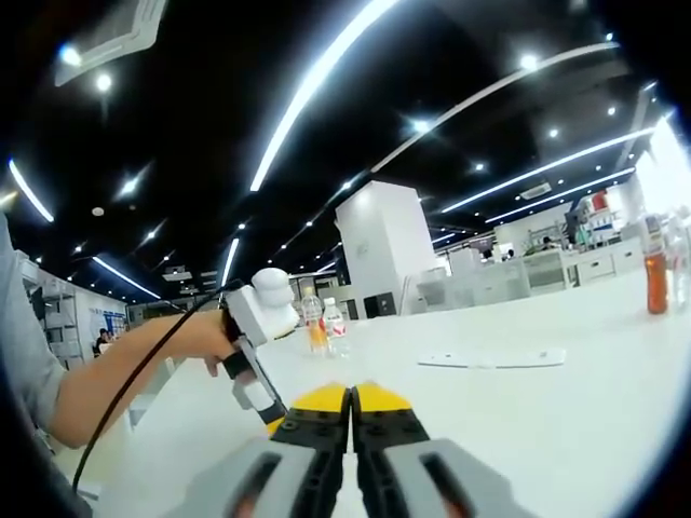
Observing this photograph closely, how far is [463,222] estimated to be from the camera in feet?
16.566

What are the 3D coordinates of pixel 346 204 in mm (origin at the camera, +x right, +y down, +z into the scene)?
(-42, -1207, 3735)

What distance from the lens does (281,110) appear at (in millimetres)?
1850

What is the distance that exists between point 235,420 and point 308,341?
0.790m

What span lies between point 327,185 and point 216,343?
3.629 metres

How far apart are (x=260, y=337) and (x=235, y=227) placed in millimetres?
4395

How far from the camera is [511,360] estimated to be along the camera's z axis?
285mm

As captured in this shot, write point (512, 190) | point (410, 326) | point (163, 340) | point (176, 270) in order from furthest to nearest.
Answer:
point (176, 270) → point (512, 190) → point (410, 326) → point (163, 340)

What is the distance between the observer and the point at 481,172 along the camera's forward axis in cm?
356.7

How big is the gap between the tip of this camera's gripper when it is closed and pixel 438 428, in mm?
156

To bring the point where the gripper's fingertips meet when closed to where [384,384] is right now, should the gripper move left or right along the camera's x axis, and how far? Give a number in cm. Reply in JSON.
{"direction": "right", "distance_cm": 5.3}

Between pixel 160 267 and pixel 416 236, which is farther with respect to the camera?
pixel 160 267

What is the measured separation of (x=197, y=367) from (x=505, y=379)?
97.4 centimetres

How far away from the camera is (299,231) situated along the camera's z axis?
185.77 inches

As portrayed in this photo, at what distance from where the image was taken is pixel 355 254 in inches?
143.56

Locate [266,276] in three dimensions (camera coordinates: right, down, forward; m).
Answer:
(-0.083, 0.001, 0.219)

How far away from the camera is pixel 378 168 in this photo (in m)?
3.136

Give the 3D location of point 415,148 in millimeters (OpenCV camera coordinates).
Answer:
(973, -1862, 2855)

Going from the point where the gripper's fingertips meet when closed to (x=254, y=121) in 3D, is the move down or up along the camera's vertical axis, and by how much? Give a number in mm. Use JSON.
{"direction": "up", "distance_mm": 1712}

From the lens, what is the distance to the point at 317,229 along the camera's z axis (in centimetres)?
480.2

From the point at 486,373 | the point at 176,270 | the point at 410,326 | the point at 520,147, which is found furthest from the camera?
the point at 176,270

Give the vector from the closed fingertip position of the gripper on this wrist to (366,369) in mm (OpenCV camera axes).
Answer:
(28, 153, 345)

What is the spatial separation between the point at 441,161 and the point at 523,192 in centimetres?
330.9

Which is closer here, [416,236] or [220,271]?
[416,236]

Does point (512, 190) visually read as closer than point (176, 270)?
Yes

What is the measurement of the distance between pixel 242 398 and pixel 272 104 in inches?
98.71

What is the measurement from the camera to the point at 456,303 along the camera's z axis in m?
1.153
